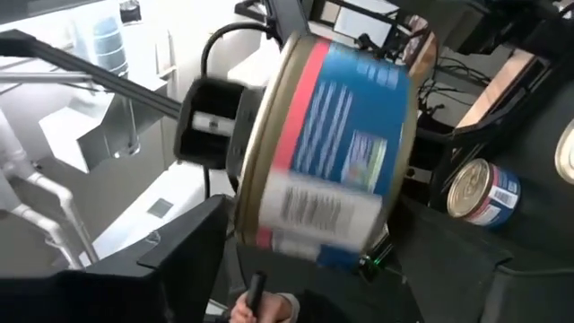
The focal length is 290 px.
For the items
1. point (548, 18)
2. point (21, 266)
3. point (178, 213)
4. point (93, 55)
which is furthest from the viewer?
point (178, 213)

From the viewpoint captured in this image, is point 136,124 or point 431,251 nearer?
point 431,251

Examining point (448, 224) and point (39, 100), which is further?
point (39, 100)

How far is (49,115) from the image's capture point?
6.014 feet

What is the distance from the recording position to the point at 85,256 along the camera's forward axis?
2.170m

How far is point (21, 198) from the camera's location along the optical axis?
1739 millimetres

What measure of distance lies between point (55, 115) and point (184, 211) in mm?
1477

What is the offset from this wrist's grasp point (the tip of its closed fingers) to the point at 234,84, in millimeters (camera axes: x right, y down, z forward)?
(-46, -69, 92)

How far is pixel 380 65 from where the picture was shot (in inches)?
3.47

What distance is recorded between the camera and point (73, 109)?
5.947ft

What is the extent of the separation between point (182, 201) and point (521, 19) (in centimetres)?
304.7

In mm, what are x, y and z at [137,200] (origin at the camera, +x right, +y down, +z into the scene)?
(-1495, 419, 2924)

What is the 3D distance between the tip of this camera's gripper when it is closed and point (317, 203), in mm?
26

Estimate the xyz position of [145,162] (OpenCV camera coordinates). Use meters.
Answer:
(-1.390, 0.040, 2.877)

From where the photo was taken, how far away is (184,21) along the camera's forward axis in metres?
2.377

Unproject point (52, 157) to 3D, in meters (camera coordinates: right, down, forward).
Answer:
(-1.586, -0.009, 1.959)

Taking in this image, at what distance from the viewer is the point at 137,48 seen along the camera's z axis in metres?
2.093

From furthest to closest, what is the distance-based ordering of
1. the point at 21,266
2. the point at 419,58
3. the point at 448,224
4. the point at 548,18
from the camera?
the point at 21,266
the point at 419,58
the point at 548,18
the point at 448,224

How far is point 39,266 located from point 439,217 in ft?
9.421

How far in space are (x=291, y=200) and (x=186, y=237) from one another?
30 millimetres

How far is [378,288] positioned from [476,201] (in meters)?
0.403

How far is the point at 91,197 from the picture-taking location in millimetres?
2392

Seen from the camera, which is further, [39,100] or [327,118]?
[39,100]

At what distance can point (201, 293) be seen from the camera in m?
0.080

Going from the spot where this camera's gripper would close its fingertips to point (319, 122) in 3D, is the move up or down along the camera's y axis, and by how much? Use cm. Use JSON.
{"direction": "up", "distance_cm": 2.8}

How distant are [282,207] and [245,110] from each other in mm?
114

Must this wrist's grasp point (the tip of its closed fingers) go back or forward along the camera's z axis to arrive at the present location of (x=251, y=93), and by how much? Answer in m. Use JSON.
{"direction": "forward", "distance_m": 0.077}
